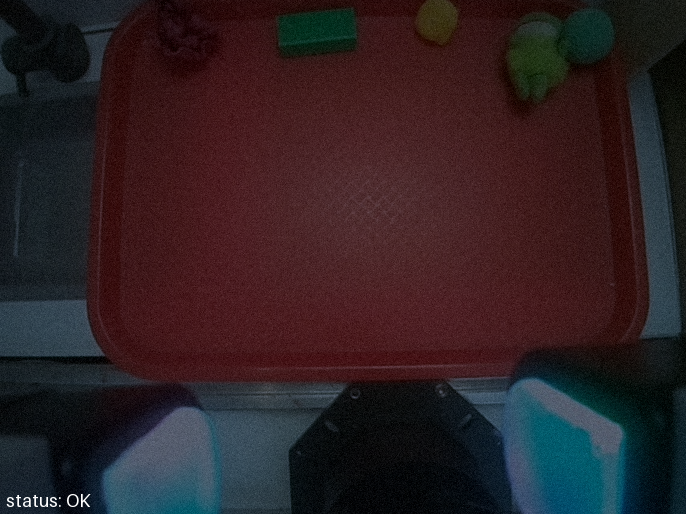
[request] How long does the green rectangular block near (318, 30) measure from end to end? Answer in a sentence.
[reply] In the real world, the longest dimension of the green rectangular block near (318, 30) is about 2.4 in.
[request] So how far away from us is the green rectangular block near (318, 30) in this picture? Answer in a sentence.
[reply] The estimated depth of the green rectangular block near (318, 30) from the camera is 11.8 in.
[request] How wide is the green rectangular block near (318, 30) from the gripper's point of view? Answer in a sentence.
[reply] The real-world width of the green rectangular block near (318, 30) is close to 1.3 in.
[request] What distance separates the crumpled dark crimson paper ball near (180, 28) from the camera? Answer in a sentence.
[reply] Along the camera's viewing axis, the crumpled dark crimson paper ball near (180, 28) is 11.3 in out.
